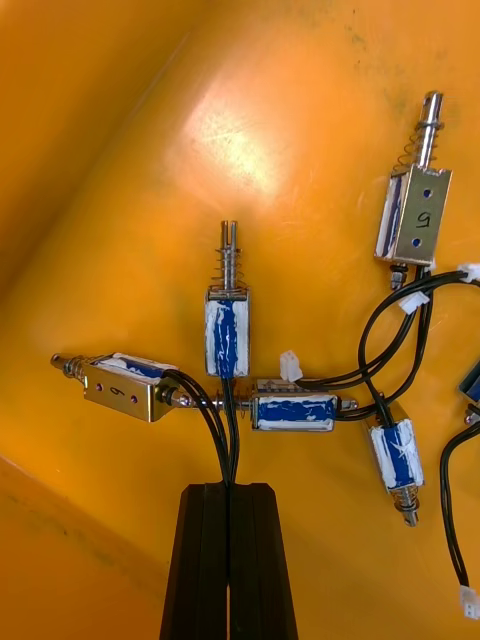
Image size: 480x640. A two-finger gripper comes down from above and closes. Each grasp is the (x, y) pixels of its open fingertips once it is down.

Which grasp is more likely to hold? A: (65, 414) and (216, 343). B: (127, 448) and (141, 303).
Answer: B

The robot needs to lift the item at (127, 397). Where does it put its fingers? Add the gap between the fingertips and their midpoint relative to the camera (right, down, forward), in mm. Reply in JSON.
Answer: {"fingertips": [[136, 427], [138, 328]], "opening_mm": 40, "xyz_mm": [-35, 26, 147]}

